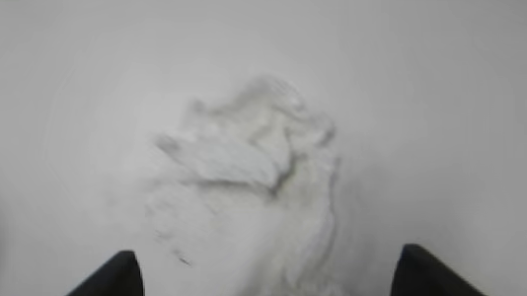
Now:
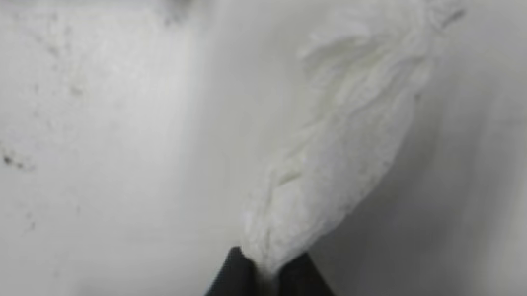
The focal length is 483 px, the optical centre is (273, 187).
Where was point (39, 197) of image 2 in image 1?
[196, 275]
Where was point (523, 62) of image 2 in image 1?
[423, 226]
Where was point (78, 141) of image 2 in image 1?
[220, 249]
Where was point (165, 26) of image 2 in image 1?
[266, 201]
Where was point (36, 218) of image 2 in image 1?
[192, 286]
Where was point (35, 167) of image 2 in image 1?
[197, 260]
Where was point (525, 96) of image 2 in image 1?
[425, 241]
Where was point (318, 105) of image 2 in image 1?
[331, 239]
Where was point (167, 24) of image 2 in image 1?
[267, 200]
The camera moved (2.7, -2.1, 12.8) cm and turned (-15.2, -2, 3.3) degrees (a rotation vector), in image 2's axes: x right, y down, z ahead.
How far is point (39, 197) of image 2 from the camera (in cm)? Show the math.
Same point in image 1: (196, 275)
Lens distortion: small
Corrected for the turn = (196, 275) rotated by (15.2, 2, -3.3) degrees = (216, 149)
Disparity in x = 216 - 39 = 177 px
Pixels from centre = 216 - 273 = -57 px
Depth = (focal length * move right - pixels from centre * move ahead) / disparity = (483 * 2.7 - (-57) * 12.8) / 177 = (1304.1 - (-729.6)) / 177 = 2033.7 / 177 = 11.5 cm
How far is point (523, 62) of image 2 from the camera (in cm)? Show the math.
Same point in image 1: (423, 226)
Lens distortion: small
Corrected for the turn = (423, 226) rotated by (15.2, 2, -3.3) degrees = (443, 87)
Disparity in x = 443 - 523 = -80 px
Pixels from centre = 443 - 273 = 170 px
Depth = (focal length * move right - pixels from centre * move ahead) / disparity = (483 * 2.7 - 170 * 12.8) / (-80) = (1304.1 - 2176) / (-80) = -871.9 / (-80) = 10.9 cm
